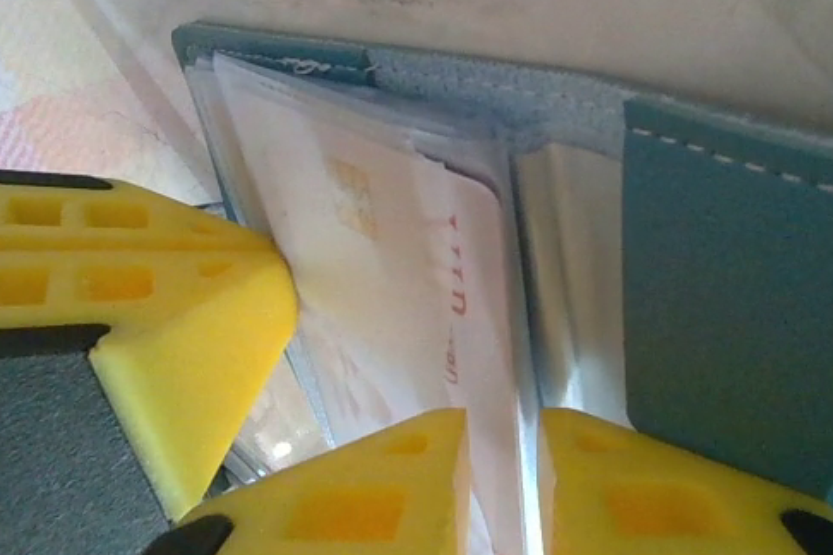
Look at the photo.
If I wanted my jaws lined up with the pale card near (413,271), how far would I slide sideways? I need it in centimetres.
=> left by 1.2 cm
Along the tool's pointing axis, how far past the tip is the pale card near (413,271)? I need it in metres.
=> 0.009 m
